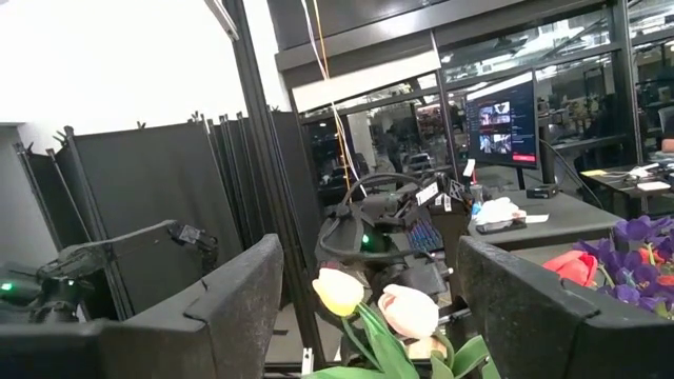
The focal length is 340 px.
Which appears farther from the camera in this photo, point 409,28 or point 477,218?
point 409,28

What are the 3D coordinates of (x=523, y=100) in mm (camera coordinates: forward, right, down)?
(1111, 590, -292)

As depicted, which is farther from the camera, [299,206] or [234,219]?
[299,206]

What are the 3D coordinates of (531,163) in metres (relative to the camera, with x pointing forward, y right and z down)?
(1.110, 0.613, -0.085)

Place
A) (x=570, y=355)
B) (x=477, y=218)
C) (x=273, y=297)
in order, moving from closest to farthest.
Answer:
(x=570, y=355), (x=273, y=297), (x=477, y=218)

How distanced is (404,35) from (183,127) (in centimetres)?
227.6

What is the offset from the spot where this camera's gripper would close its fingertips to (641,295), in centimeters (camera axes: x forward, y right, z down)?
(11.1, 18.3, 5.0)

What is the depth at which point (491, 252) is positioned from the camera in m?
0.09

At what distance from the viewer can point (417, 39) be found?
11.141ft

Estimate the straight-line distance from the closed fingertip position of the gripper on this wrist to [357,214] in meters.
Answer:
0.30

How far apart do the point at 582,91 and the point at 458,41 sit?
1.26 metres

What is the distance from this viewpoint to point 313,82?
142.66 inches

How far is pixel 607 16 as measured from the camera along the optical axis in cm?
307.5

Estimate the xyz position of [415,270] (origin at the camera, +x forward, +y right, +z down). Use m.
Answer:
(0.363, 0.076, 0.085)

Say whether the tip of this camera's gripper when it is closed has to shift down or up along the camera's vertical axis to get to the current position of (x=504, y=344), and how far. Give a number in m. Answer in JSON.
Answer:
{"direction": "down", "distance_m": 0.019}

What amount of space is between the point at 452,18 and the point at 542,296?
12.114 feet

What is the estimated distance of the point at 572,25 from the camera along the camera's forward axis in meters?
3.15

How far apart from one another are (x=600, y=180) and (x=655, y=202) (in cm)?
42.2

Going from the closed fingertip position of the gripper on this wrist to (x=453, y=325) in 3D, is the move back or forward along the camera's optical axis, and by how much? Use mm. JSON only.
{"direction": "forward", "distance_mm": 286}

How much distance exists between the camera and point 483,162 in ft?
4.76

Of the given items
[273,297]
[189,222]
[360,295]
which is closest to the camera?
[273,297]

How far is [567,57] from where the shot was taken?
320.0 cm

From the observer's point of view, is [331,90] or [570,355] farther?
[331,90]

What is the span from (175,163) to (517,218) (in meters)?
2.15

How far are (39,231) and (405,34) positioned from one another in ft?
10.96

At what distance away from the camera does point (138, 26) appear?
8.085 ft

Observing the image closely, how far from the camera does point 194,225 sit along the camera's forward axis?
2413 millimetres
